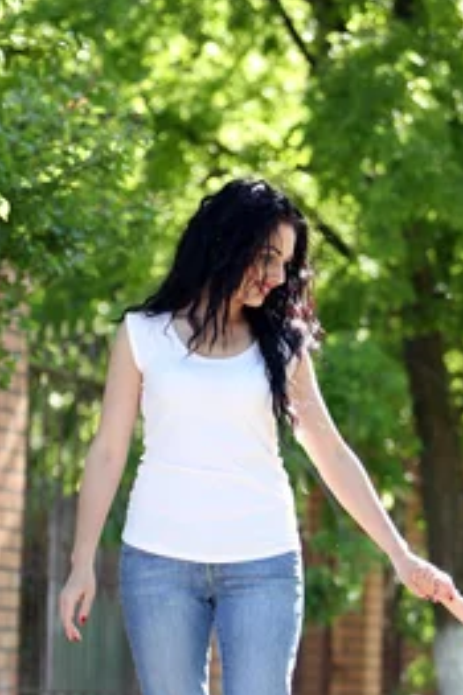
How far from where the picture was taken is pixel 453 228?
805 inches

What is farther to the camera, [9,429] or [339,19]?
[339,19]

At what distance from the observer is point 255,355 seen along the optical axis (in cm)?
837

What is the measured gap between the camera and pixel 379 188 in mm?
19394

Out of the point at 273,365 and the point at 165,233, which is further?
the point at 165,233

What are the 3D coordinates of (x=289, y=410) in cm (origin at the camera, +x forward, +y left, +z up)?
(845, -15, -17)

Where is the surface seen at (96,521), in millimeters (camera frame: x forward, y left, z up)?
(8343, 353, -456)

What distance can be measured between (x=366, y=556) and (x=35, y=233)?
9587 millimetres

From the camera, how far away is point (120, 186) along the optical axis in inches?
501

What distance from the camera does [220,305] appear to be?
831 cm

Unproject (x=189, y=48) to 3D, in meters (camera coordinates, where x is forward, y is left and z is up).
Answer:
(21.89, 0.29, 2.03)

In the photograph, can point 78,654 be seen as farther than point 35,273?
Yes

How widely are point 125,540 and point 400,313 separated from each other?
1365cm

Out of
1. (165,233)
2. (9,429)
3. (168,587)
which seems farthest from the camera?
(165,233)

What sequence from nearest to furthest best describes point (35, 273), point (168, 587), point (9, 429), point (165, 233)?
point (168, 587) < point (35, 273) < point (9, 429) < point (165, 233)

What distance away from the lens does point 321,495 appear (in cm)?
2107

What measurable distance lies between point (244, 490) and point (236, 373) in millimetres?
305

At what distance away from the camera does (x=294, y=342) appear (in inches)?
333

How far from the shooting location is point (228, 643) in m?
8.27

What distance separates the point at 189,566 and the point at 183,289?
73cm

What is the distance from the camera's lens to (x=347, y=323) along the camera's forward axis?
847 inches

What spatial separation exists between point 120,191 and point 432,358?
9.52 metres

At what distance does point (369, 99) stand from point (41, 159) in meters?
8.30
